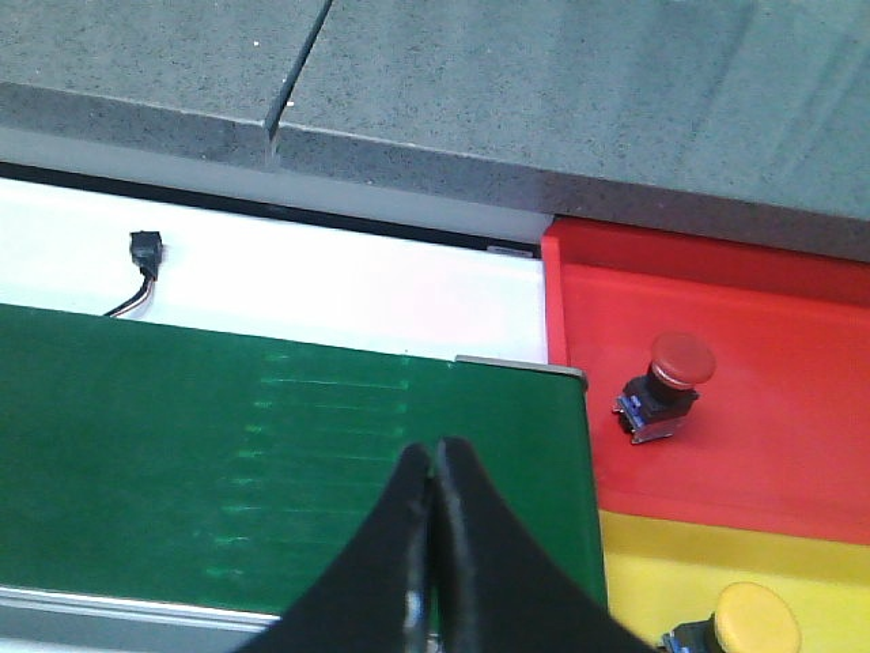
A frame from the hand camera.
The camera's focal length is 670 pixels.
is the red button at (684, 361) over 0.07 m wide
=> no
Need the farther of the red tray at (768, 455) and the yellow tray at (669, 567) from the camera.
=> the red tray
